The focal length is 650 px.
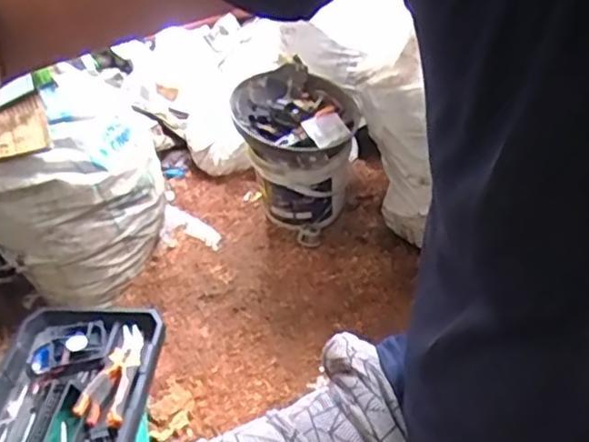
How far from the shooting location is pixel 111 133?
115.1 centimetres

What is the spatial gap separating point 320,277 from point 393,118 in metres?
0.32

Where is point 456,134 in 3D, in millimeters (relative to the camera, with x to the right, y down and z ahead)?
(67, -36, 267)

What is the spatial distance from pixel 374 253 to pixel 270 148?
0.29 m

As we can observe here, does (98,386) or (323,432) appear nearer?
(323,432)

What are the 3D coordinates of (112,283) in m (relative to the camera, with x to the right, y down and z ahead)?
(-0.347, 0.119, 1.254)

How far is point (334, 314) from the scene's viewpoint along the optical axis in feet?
3.79

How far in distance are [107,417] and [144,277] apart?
39.9 cm

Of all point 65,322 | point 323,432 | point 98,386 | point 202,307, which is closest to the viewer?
point 323,432

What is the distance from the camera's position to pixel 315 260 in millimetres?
1251

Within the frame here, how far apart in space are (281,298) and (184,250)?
252 millimetres

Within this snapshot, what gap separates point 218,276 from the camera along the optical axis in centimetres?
124.5

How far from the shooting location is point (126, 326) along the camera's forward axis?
1.06 m

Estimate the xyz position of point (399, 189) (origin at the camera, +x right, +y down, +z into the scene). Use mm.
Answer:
(187, -56, 1163)

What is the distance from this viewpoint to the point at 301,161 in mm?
1132

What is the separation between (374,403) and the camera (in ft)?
1.47

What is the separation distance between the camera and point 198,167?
1603 mm

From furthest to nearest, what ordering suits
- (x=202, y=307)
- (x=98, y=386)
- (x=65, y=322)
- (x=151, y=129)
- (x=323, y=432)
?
(x=151, y=129) → (x=202, y=307) → (x=65, y=322) → (x=98, y=386) → (x=323, y=432)

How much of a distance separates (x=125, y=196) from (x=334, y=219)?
1.365 feet

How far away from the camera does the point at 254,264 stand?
4.114ft

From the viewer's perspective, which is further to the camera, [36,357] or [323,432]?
[36,357]

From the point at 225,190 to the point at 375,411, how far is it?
108.1 cm

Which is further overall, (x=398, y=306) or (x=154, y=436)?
(x=398, y=306)
